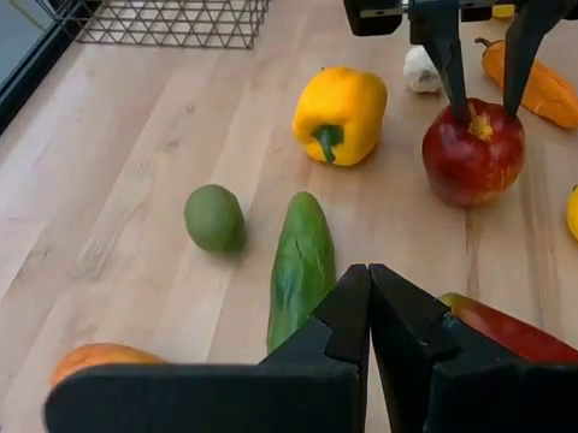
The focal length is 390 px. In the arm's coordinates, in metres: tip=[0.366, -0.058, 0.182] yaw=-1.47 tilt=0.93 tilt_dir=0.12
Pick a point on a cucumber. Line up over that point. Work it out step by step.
Cucumber: at (300, 260)
Where the gripper would land: (352, 398)
Gap right in the image ≈ -0.035 m
Gap up in the image ≈ 0.085 m
Image right, in the arm's axes = (cos(yaw), sin(yaw)) = (cos(-1.47), sin(-1.47)) = (0.101, -0.995)
Image up, in the arm's axes = (-sin(yaw), cos(yaw)) = (0.995, 0.101)
Move = gap right × image right + gap up × image up = -0.035 × (0.101, -0.995) + 0.085 × (0.995, 0.101) = (0.081, 0.043) m
Target = tip + move = (0.366, -0.058) + (0.081, 0.043) = (0.447, -0.015) m
Length of the move = √(0.081² + 0.043²) = 0.092 m
Lined up before the move (within 0.02 m)? 0.092 ≥ 0.02, so no
